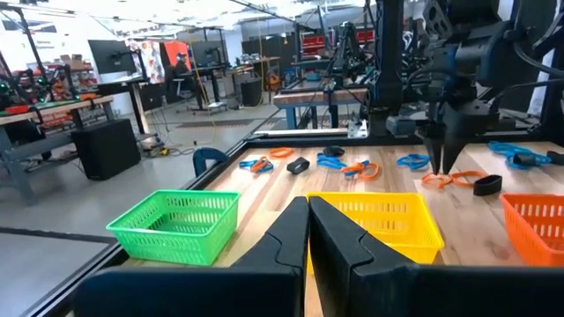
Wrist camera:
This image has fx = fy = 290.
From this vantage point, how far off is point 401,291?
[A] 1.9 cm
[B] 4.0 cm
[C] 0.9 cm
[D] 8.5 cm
[B]
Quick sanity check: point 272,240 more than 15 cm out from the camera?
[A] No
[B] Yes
[A]
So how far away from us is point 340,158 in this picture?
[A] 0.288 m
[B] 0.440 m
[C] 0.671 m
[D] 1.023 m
[C]
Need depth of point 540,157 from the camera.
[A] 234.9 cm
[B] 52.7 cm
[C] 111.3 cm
[B]
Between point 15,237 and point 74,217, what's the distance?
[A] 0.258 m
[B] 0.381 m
[B]
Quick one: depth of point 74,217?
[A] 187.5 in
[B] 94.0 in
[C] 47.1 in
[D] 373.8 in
[B]
